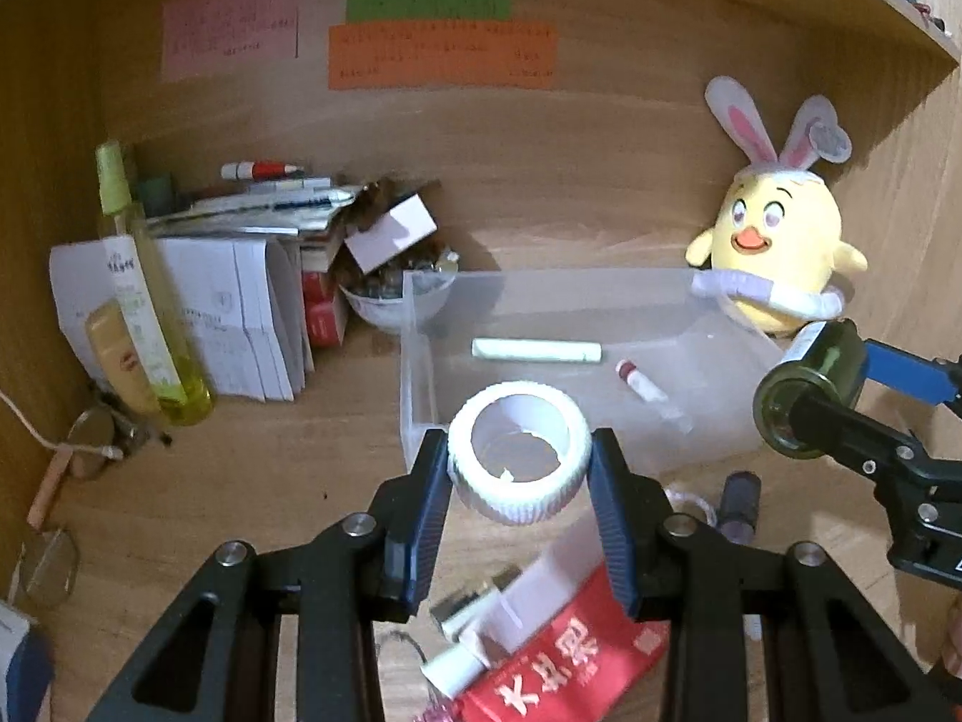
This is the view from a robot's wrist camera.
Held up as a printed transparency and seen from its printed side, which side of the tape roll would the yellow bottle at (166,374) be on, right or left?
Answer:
left
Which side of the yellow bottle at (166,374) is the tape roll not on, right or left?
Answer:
left
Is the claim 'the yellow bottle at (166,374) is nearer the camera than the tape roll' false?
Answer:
yes
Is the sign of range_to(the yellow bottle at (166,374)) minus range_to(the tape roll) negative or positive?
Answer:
positive
